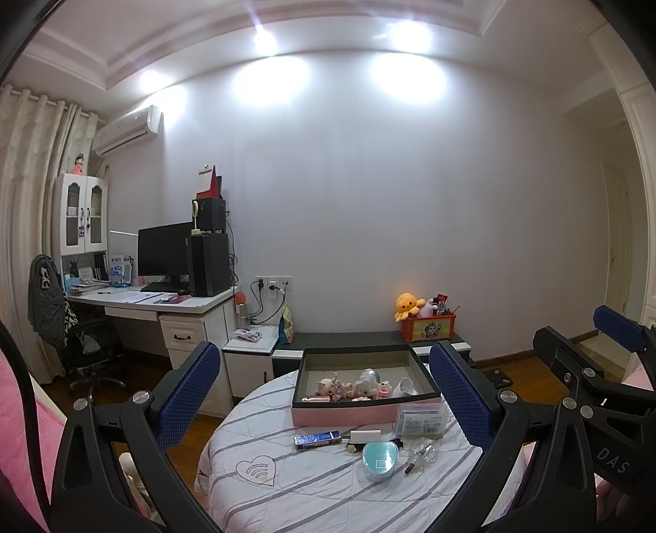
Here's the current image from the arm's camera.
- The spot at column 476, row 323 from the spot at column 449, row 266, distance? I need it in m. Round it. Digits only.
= 0.5
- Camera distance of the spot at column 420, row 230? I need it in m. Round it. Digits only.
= 1.5
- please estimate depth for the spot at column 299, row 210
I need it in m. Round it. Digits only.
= 1.5
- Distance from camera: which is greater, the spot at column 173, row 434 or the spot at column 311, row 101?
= spot at column 311, row 101
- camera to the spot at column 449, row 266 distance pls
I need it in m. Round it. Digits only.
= 1.5
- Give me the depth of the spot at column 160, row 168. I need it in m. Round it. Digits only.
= 1.6
